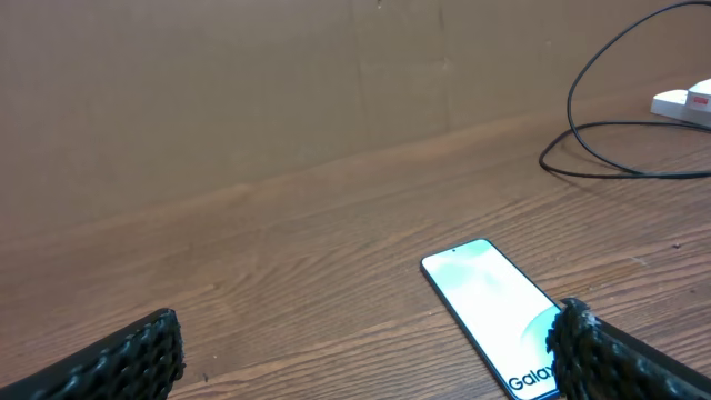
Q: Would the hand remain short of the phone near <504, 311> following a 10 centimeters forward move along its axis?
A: yes
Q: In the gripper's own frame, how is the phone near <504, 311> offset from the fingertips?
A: You'd move 12.0 centimeters right, 13.5 centimeters down and 15.0 centimeters forward.
